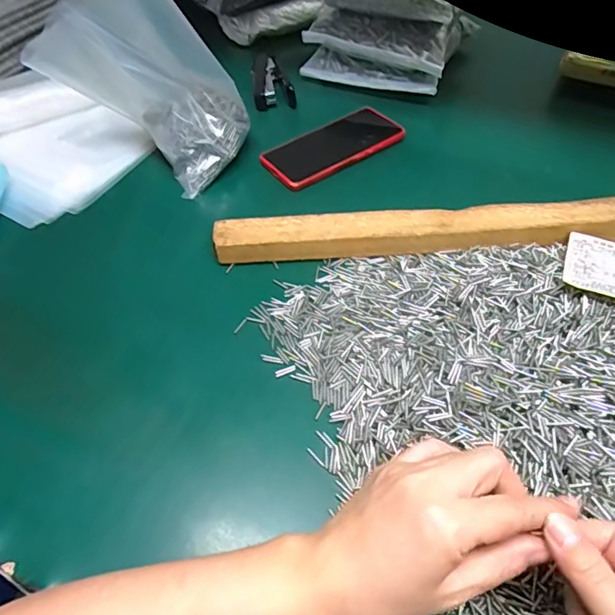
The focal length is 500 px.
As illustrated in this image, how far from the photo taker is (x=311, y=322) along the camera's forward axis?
0.429 metres

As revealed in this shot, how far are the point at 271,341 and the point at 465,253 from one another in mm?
200

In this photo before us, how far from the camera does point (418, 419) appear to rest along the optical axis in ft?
1.173

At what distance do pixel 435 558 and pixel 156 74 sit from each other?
0.498 meters

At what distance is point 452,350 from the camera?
1.289 feet

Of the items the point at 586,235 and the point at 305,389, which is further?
the point at 586,235

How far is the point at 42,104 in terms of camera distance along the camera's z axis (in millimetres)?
622

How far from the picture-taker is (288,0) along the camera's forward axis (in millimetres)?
749

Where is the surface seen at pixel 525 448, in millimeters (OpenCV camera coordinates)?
(149, 97, 340)

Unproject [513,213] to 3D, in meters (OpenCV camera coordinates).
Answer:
(0.194, -0.089, 0.468)

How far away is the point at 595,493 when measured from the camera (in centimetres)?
31.4

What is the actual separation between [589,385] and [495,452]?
142mm

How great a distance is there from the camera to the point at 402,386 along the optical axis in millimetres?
374

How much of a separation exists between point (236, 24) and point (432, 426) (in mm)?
665

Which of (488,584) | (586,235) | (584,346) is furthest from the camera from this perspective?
(586,235)

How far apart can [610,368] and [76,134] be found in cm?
65.7

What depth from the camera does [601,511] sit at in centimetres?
30.8

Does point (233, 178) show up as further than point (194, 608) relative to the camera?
Yes

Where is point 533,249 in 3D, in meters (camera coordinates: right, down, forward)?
(0.208, -0.053, 0.457)

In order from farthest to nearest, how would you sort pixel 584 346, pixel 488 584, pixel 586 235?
pixel 586 235 → pixel 584 346 → pixel 488 584

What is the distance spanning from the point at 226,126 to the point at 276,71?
18.0 centimetres

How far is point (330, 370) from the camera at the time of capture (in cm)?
39.8

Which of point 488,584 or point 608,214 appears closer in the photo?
point 488,584
